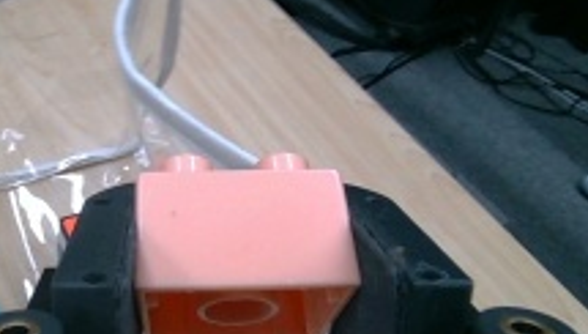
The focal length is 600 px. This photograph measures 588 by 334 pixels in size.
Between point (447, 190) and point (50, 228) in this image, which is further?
point (447, 190)

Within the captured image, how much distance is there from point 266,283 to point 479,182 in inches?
60.50

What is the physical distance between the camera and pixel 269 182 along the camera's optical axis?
0.09m

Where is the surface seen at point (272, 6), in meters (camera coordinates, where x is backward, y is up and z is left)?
(-0.586, 0.154, 0.023)

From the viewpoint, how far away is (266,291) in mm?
86

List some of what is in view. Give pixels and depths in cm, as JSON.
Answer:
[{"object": "pink brick", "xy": [242, 234], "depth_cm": 8.8}]

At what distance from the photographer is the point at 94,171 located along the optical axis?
0.38m

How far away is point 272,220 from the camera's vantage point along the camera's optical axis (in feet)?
0.29

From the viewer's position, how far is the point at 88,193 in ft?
1.22

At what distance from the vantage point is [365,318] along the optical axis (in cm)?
8.5

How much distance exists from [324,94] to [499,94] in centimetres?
143.9

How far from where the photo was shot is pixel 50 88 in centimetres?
42.2

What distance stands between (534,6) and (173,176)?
230.4 cm

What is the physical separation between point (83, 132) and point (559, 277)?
4.160ft

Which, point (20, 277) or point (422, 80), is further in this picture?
point (422, 80)

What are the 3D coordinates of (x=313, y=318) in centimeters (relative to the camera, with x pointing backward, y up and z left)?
(-9.5, -2.4, -0.3)

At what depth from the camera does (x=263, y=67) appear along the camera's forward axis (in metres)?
0.52
